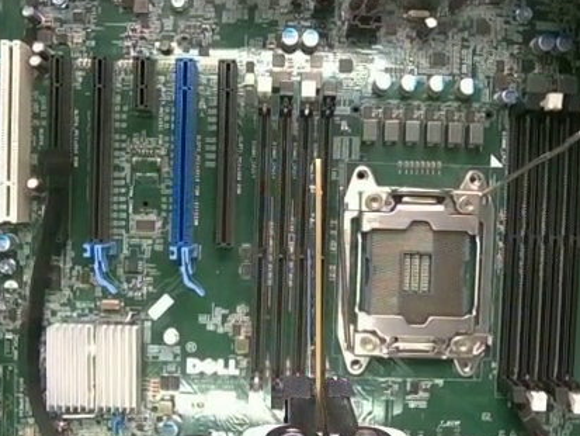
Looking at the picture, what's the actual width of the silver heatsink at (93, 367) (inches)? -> About 1.8in, judging by the image.
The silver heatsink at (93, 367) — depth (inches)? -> About 10.7in from the camera.
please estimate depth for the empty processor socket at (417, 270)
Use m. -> The depth is 0.274m.
